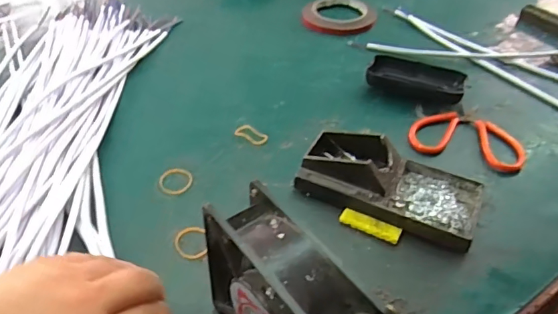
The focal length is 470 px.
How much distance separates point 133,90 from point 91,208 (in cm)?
21.1

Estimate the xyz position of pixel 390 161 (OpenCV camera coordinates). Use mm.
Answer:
(102, 4, 437)

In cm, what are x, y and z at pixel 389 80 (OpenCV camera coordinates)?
(13.5, -9.3, 59.1)

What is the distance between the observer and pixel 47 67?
1.855 feet

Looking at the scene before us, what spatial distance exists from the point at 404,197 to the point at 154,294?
0.258 meters

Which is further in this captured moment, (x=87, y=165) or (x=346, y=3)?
(x=346, y=3)

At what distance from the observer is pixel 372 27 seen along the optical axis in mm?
711

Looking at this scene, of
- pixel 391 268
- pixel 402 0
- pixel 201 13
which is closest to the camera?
pixel 391 268

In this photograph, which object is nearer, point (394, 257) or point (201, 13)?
point (394, 257)

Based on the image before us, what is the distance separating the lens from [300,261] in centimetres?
24.4

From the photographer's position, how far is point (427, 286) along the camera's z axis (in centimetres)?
37.5

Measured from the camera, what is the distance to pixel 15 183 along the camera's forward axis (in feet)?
1.332

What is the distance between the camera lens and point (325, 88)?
0.587 meters

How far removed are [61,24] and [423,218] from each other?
1.844 ft

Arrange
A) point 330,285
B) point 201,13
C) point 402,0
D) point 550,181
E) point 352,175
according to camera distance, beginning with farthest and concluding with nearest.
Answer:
point 402,0 → point 201,13 → point 550,181 → point 352,175 → point 330,285

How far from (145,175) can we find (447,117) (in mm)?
334

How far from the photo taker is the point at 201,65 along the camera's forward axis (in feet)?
1.995

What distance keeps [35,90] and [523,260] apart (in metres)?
0.524

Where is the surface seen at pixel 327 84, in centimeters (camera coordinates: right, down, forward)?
(6.0, -9.1, 59.4)

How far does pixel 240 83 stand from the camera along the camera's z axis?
1.912 ft

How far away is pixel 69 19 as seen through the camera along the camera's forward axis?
0.675 m

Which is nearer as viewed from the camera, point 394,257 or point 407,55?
point 394,257

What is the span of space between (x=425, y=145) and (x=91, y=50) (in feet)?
1.437
